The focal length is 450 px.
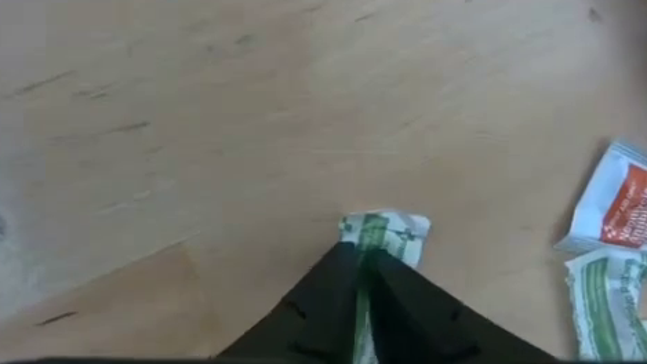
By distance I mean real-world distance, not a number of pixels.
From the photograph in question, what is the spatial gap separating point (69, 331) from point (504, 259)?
8.0cm

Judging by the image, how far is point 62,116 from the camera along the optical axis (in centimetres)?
6.7

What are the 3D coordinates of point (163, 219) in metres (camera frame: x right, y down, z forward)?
(-0.027, 0.006, 0.073)

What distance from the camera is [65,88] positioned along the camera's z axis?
0.217ft

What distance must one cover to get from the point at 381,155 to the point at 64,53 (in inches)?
2.00

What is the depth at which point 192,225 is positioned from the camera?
74 mm

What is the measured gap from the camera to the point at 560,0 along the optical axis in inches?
2.84

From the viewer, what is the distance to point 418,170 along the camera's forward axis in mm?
75

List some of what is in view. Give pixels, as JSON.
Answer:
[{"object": "packet", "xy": [391, 229]}]

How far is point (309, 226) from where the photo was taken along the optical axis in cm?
7.6

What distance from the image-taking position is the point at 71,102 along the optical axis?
0.219ft

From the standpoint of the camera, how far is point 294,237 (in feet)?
0.250

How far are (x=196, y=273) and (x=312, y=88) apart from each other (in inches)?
1.46

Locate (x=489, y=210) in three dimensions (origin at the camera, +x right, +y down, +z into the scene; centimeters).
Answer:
(2.9, 0.5, 8.0)
